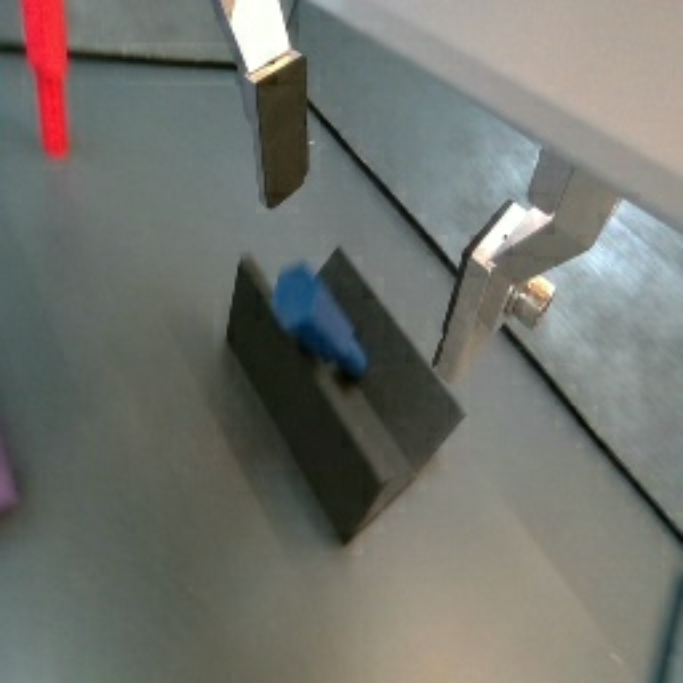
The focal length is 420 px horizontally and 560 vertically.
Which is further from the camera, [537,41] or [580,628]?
[580,628]

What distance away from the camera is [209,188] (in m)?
0.339

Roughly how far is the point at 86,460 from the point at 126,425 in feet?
0.071

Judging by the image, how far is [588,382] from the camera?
0.344 m

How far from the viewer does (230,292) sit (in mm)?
284

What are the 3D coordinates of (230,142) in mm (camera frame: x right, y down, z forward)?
(-96, -141, 388)

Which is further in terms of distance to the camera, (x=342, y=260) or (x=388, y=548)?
(x=342, y=260)

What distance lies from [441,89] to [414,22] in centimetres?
40.8

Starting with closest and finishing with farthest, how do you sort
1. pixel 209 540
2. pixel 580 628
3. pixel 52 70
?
pixel 209 540, pixel 580 628, pixel 52 70

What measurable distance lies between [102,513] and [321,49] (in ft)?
1.498

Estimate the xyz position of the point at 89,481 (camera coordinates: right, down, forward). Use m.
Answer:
(-0.110, 0.047, 0.187)

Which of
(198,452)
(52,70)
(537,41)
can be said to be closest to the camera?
(537,41)

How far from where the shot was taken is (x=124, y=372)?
0.732 ft

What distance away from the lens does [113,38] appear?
38.4 cm

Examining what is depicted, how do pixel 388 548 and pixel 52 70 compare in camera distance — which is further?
pixel 52 70

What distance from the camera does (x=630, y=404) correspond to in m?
0.332

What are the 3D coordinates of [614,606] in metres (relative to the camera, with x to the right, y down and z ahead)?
(0.174, 0.122, 0.255)

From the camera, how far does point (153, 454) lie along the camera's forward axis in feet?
0.672

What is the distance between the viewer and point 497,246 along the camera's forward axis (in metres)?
0.104

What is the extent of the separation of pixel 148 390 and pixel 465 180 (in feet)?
1.075

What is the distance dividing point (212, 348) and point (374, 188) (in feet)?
0.836

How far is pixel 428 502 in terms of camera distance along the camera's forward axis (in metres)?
0.248

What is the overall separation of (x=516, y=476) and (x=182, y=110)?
36.9 centimetres
